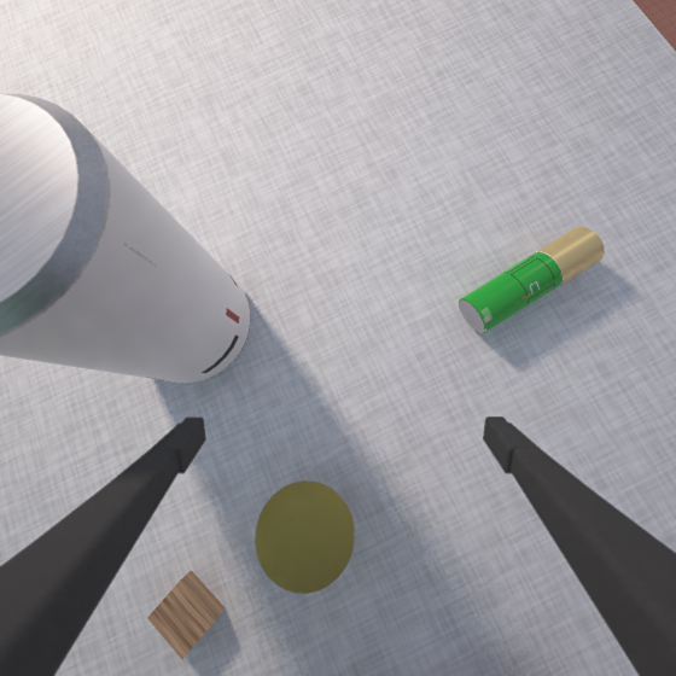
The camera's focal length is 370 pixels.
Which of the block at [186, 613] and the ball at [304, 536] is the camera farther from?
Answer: block
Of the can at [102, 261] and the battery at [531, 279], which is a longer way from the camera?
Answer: battery
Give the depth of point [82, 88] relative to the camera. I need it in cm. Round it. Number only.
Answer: 24
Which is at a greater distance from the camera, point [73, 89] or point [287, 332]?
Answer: point [73, 89]
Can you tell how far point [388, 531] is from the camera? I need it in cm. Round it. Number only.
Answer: 18
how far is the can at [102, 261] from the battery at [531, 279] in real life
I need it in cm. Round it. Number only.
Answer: 17
